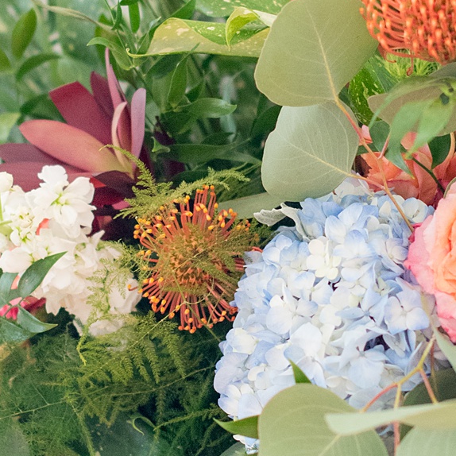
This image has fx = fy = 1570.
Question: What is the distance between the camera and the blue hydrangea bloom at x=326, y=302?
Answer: Roughly 76.5 centimeters.

